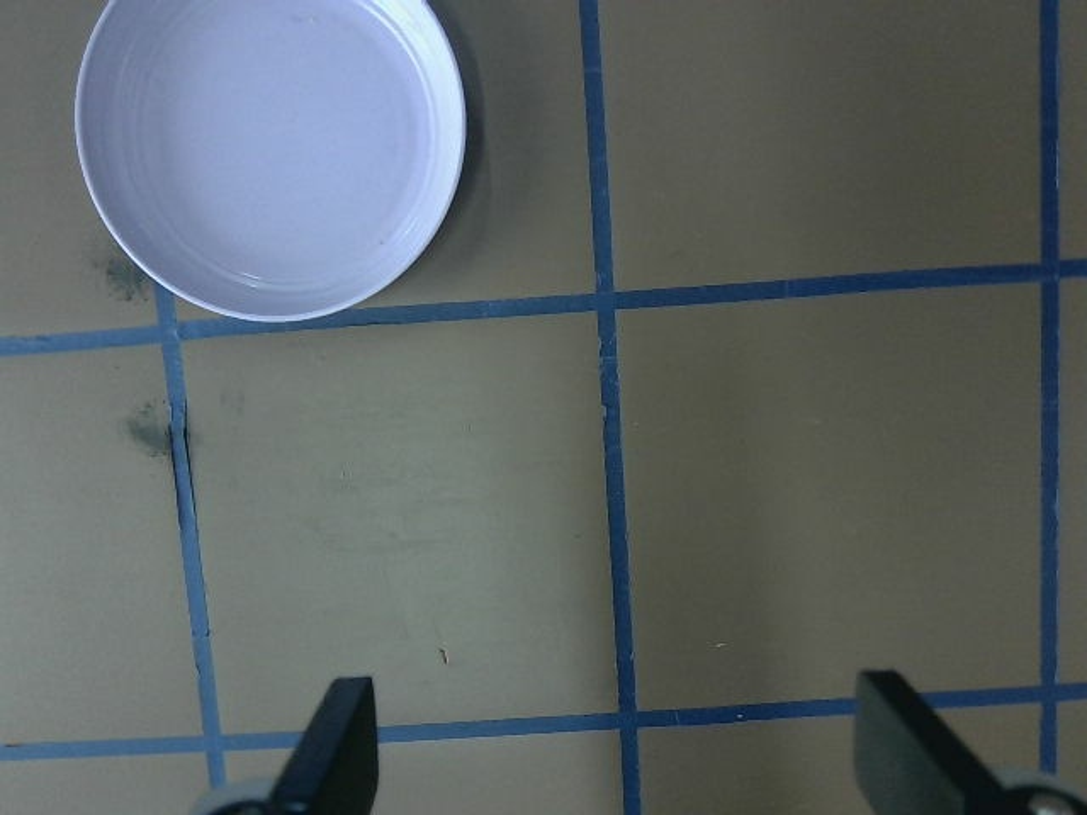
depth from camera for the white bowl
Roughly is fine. Looks like 17 inches.
